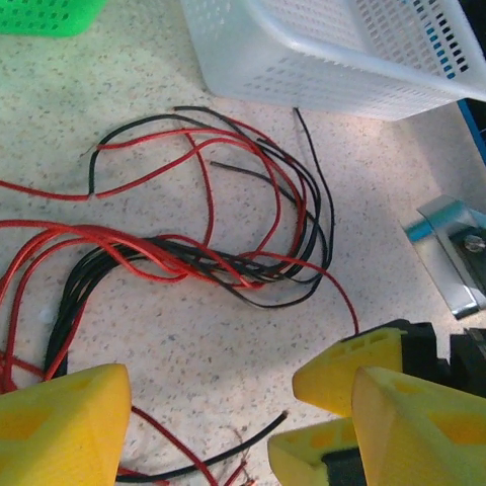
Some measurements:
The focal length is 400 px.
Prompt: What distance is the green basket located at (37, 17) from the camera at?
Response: around 233 millimeters

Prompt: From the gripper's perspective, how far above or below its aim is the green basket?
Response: 87 millimeters up

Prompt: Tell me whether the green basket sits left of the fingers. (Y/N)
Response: Y

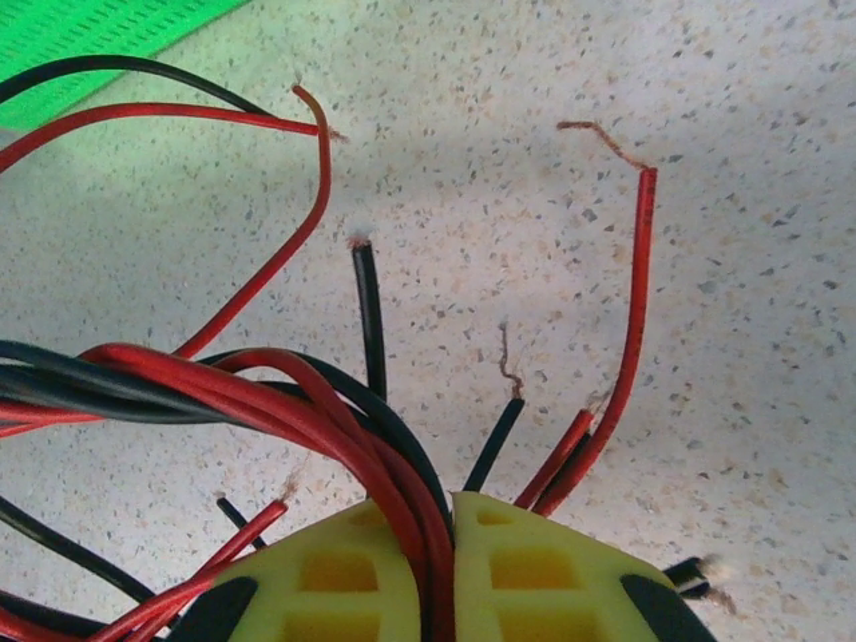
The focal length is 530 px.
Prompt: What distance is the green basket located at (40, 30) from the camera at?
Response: around 242 millimeters

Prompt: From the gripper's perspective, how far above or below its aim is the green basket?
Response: 89 millimeters up

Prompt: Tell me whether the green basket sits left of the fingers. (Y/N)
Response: Y

